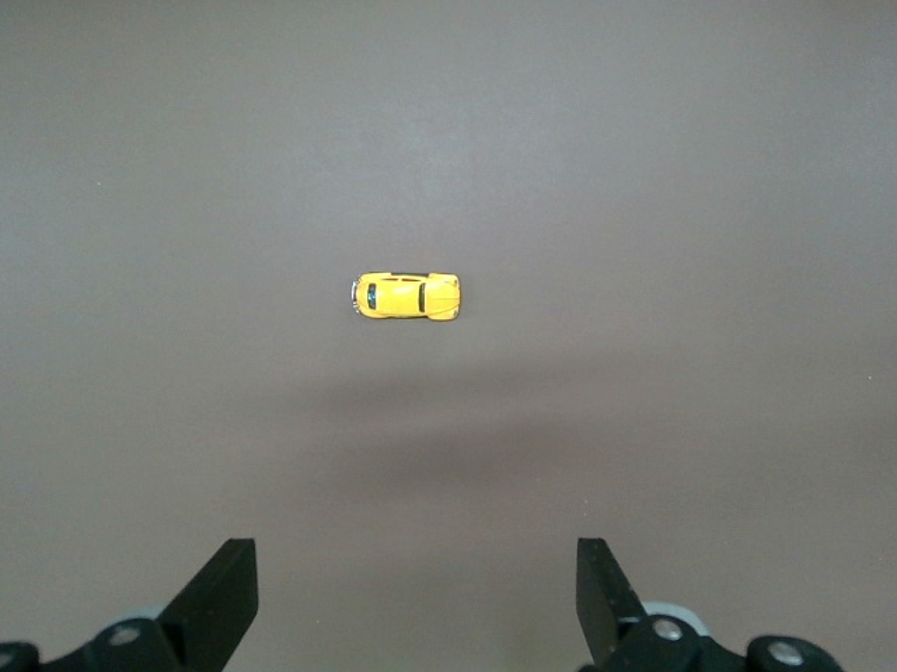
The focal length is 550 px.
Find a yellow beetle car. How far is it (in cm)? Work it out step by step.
Pixel: (381, 294)
Edge pixels: (352, 294), (460, 297)
Apparent size = √((460 − 352)² + (297 − 294)²) = 108 px
True size ≈ 11.1 cm
Depth = focal length × true size / apparent size = 550 × 11.1 / 108 = 56.5 cm
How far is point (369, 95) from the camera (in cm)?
53.6
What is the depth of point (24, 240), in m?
0.556
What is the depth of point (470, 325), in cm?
57.8
